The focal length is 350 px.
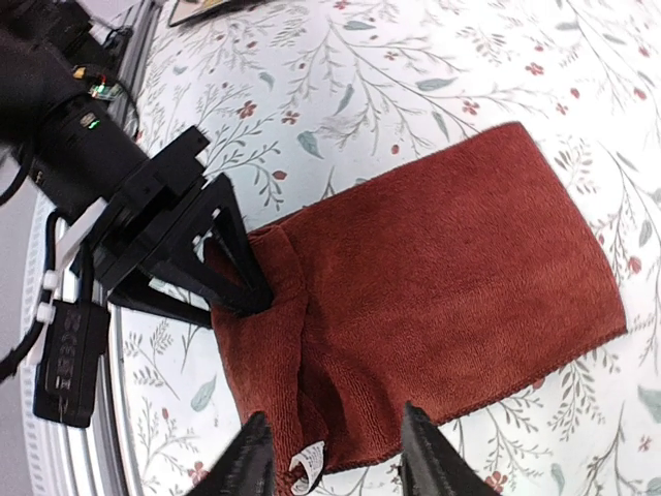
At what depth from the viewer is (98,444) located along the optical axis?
21.2 cm

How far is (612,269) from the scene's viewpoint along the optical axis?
0.17 meters

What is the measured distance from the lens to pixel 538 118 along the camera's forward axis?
0.717 feet

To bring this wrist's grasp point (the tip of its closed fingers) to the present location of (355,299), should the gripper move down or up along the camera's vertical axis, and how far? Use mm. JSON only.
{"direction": "up", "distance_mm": 23}

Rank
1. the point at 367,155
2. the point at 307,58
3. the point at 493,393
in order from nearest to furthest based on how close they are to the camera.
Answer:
1. the point at 493,393
2. the point at 367,155
3. the point at 307,58

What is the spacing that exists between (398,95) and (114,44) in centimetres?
43.9

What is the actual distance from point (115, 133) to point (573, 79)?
329 millimetres

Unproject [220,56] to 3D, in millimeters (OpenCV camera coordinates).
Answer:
(-119, -201, 325)

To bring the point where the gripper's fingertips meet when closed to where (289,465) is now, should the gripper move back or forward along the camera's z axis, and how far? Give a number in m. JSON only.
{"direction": "forward", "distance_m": 0.049}

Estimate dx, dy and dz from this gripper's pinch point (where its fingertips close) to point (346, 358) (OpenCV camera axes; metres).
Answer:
(0.006, 0.008, 0.089)

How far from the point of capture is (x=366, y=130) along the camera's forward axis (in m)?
0.25

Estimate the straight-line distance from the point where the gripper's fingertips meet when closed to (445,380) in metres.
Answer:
0.09

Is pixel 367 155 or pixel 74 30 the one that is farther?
pixel 74 30

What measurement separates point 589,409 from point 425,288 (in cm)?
12.7

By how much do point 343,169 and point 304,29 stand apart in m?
0.18

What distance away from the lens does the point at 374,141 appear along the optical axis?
0.24 meters

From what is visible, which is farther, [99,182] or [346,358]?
[346,358]

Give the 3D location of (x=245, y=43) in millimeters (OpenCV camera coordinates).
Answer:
(-92, -213, 322)

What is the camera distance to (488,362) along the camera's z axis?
6.45 inches

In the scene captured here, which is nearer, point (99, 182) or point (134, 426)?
point (99, 182)

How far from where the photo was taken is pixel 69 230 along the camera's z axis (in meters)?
0.11

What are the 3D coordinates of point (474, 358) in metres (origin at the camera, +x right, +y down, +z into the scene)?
(0.074, 0.059, 0.167)

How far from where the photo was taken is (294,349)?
0.18 metres

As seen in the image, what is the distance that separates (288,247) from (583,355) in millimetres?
190

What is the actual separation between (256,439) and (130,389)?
0.678 ft

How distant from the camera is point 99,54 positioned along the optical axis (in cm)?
34.8

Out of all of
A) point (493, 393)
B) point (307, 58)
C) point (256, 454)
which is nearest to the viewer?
point (256, 454)
